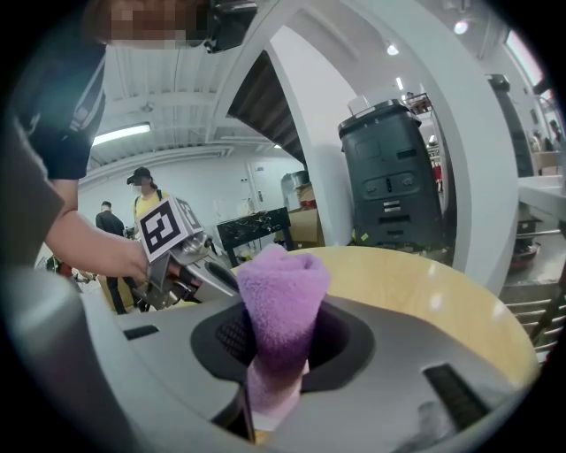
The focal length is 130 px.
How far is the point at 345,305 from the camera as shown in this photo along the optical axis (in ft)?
0.24

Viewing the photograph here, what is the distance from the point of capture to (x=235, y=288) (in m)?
0.18

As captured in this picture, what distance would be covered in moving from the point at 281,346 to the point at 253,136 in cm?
358.3

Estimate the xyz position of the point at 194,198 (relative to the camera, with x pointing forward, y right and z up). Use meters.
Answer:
(2.722, -2.064, 0.558)

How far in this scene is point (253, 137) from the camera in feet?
9.31

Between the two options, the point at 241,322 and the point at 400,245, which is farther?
the point at 400,245

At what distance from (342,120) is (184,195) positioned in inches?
128.72

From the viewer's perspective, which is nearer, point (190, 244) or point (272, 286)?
point (272, 286)

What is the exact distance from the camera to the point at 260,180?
3.73 metres

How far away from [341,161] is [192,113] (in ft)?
8.56

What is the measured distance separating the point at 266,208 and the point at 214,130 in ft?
7.68

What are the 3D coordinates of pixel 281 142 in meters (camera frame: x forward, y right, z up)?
(2.488, -0.048, 1.647)

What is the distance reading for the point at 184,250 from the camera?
149 millimetres

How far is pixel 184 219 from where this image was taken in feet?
0.48

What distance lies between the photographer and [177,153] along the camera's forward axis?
218.1 centimetres

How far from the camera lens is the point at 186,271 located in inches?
5.46

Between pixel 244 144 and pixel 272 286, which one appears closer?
pixel 272 286

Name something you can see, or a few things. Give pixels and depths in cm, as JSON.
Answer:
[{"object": "purple cloth", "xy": [281, 291], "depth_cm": 6.8}]
